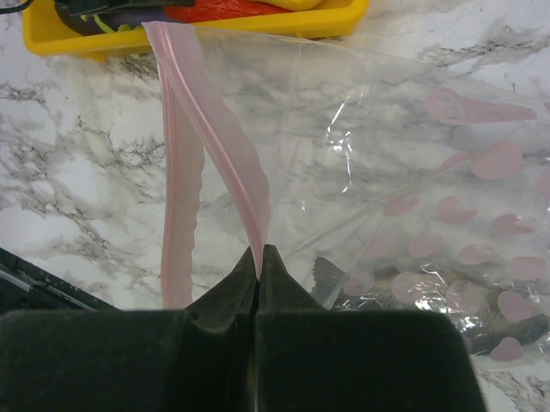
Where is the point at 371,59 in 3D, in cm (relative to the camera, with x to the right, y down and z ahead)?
(9.1, -14.3, 32.3)

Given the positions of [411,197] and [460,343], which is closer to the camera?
[460,343]

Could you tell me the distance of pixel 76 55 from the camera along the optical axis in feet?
1.401

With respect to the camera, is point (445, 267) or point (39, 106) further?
point (39, 106)

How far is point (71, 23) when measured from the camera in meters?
0.383

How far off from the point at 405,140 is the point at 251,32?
17.3 cm

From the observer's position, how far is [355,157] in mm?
334

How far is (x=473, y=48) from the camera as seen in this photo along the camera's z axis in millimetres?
297

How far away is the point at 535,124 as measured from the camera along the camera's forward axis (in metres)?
0.287

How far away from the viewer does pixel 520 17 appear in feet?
0.937

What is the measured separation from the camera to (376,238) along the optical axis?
1.096 ft

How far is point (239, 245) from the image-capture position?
1.236 ft

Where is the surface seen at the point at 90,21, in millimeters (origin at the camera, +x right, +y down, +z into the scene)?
(-201, -201, 358)

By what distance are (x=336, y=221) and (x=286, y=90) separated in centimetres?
14.4

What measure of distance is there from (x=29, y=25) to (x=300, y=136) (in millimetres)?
323

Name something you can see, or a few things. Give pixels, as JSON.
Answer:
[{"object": "pink zipper", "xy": [219, 137]}]

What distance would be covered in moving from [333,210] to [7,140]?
471mm

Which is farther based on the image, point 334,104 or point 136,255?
point 136,255
